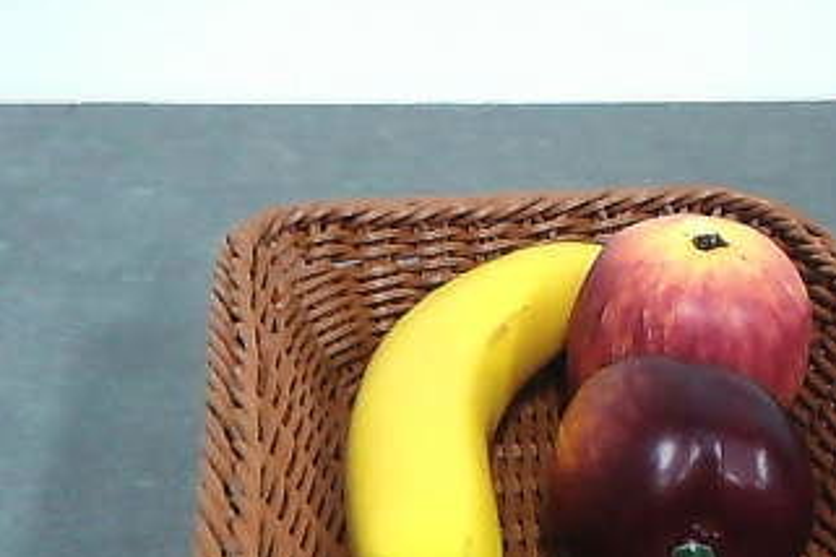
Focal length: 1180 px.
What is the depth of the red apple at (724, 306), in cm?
32.3
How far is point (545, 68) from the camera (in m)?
0.71
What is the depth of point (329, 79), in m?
0.70
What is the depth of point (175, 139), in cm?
64.9
